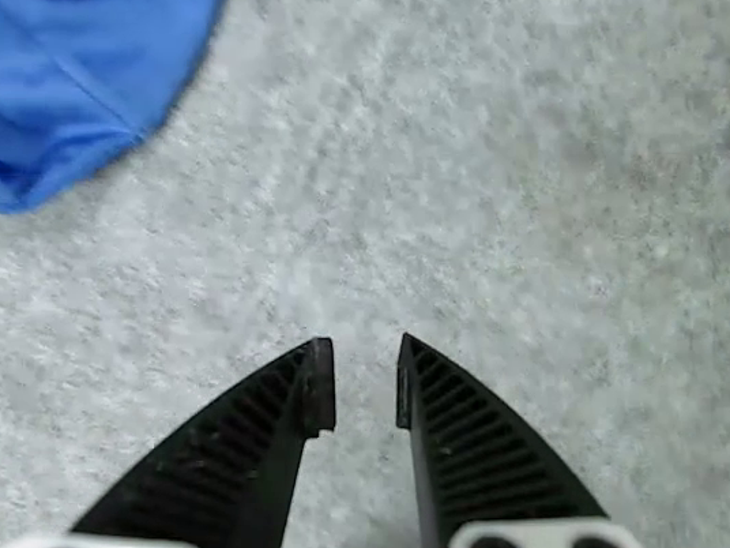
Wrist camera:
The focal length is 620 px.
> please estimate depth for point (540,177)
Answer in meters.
approximately 0.205 meters
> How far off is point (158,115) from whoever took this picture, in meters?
approximately 0.190 meters
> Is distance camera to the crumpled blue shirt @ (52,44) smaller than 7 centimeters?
no
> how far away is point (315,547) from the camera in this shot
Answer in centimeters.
approximately 25.8 centimeters
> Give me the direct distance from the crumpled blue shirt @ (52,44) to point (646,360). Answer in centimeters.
approximately 22.3 centimeters
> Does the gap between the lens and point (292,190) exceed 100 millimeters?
yes
